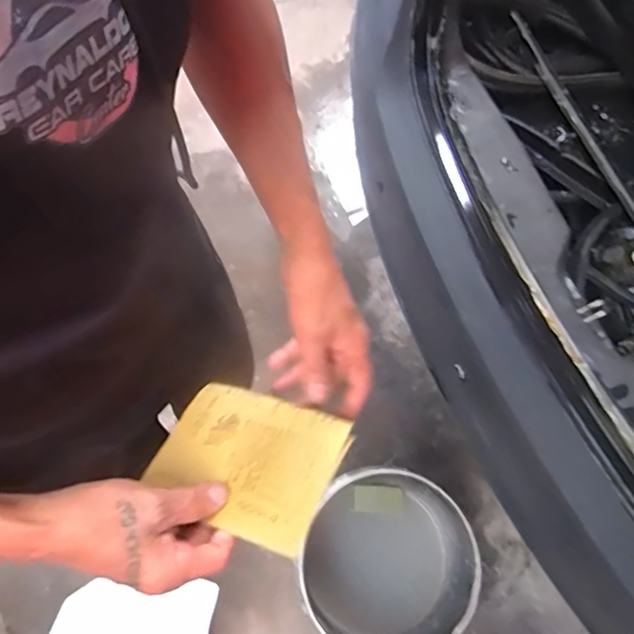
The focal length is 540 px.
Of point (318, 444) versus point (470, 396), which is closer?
point (318, 444)

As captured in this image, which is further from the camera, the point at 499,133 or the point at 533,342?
the point at 499,133

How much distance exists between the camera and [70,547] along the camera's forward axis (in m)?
0.345

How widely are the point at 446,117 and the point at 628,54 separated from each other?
295 mm

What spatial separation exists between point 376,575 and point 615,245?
71.9 centimetres

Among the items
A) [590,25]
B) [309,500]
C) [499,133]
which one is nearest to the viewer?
[309,500]

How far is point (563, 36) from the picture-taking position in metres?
0.908

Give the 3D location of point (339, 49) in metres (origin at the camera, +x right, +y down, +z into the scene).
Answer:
(0.073, -0.858, 1.721)

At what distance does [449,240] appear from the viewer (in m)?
0.766

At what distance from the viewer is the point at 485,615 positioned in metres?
1.172

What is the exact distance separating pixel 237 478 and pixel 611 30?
0.864 m

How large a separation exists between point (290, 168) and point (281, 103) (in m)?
0.049

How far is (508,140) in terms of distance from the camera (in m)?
0.758

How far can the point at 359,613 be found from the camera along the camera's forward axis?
0.995m

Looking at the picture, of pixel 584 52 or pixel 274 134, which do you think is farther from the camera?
pixel 584 52

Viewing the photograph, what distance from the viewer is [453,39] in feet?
2.644

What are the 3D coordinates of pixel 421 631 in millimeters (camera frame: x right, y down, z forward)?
(187, 561, 957)

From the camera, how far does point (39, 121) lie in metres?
0.211

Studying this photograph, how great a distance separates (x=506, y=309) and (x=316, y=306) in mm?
366

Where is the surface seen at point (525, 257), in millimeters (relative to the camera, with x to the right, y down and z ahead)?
(277, -80, 713)

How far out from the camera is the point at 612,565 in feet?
2.089

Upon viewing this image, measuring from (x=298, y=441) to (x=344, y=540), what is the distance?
2.336 feet

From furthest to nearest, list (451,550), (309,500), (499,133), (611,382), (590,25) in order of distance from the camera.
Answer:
(451,550) > (590,25) > (499,133) > (611,382) > (309,500)
